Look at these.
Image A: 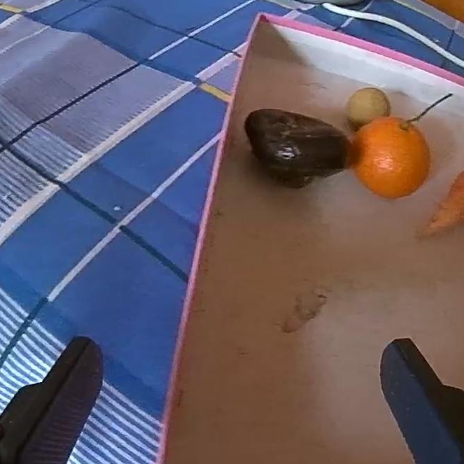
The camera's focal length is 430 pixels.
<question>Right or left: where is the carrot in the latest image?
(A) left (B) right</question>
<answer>B</answer>
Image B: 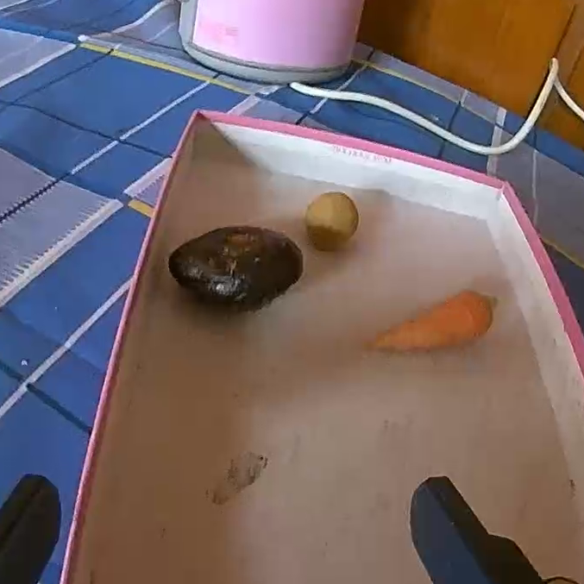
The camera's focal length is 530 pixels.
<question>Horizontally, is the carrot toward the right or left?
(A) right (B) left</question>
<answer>A</answer>
